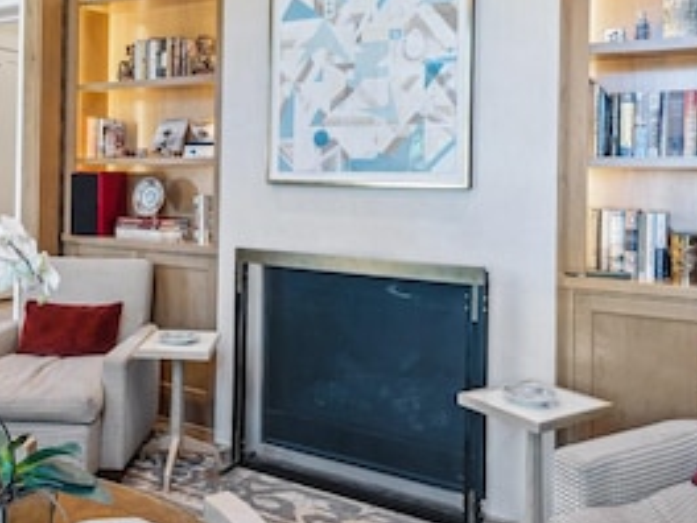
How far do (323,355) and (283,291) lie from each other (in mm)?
313

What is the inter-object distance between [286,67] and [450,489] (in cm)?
178

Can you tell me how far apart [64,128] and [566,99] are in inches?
101

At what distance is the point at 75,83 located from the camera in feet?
12.3

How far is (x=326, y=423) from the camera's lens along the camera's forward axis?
122 inches

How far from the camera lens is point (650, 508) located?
1.98 m

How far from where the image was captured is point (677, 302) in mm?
2542

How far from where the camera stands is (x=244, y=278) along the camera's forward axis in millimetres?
3195

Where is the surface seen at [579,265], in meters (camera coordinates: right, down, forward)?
(0.78, 0.00, 2.68)

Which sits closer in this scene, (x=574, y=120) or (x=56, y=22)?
(x=574, y=120)

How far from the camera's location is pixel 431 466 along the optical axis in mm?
2884

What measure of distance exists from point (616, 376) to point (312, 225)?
1257mm

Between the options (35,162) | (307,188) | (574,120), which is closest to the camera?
(574,120)

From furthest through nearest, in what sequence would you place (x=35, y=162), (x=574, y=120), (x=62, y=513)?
(x=35, y=162) → (x=574, y=120) → (x=62, y=513)

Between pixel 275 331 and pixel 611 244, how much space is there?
1373mm

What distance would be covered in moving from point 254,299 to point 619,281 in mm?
1462

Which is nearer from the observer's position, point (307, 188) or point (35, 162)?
point (307, 188)

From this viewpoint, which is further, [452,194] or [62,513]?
[452,194]

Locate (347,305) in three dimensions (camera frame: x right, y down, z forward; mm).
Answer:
(-20, 162, 3025)

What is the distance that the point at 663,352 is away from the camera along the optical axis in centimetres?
258

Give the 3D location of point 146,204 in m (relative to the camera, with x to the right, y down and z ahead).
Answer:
(-1.05, -0.30, 3.70)

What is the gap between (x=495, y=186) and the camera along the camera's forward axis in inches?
108

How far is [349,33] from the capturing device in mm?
2923
